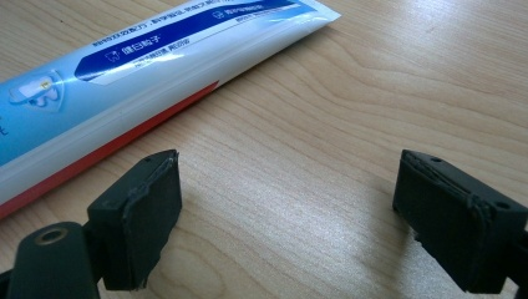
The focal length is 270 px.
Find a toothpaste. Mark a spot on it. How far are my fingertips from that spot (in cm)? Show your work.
Where the fingertips would meet: at (284, 165), depth ≈ 11.2 cm
Toothpaste: at (125, 69), depth ≈ 9.8 cm
Forward = object depth - fingertip depth = 9.8 - 11.2 = -1.4 cm
Right of the fingertips ≈ -5.9 cm
Down from the fingertips ≈ -3.6 cm
Distance = sqrt(forward^2 + right^2 + down^2) = sqrt((-1.4)^2 + (-5.9)^2 + (-3.6)^2) = 7.1 cm
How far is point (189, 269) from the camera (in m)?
0.094
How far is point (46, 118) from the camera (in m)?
0.088
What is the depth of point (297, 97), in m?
0.128
